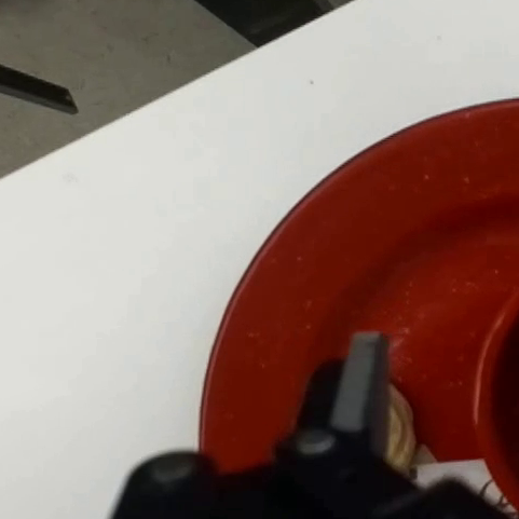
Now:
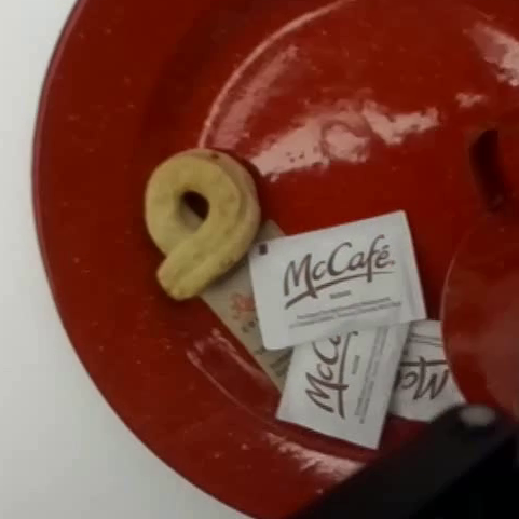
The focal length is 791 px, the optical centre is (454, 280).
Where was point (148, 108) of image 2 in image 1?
[323, 329]
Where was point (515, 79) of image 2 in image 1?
out of view
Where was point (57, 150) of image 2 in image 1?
[233, 367]
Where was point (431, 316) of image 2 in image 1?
out of view
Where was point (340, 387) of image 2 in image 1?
out of view
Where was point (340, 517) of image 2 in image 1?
on the gripper
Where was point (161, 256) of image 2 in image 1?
hidden
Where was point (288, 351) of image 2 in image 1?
out of view
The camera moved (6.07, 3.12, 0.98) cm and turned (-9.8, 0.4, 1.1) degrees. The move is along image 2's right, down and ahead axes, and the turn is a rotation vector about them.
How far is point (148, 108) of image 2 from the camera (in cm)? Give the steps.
In image 1: (323, 329)
Lens distortion: small
Without the rotation = (323, 329) rotated by (9.8, -0.4, -1.1) degrees = (316, 196)
Shift in x = 316 - 148 = 168 px
Pixels from centre = 316 - 454 = -138 px
Depth = (focal length × move right - pixels from centre × move ahead) / shift = (791 × 6.07 - (-138) × 0.98) / 168 = (4801.37 - (-135.24)) / 168 = 4936.61 / 168 = 29.4 cm
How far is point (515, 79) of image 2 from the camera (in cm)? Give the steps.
In image 1: out of view, so can't triangulate
Estimated depth ≈ 28.4 cm
